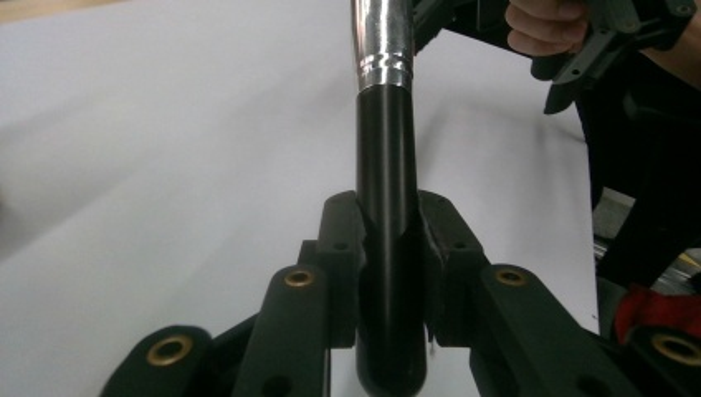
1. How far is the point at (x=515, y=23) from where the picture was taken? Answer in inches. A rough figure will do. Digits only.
9
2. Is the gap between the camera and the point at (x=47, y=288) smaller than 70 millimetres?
no
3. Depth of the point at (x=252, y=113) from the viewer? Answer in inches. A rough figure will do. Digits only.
11
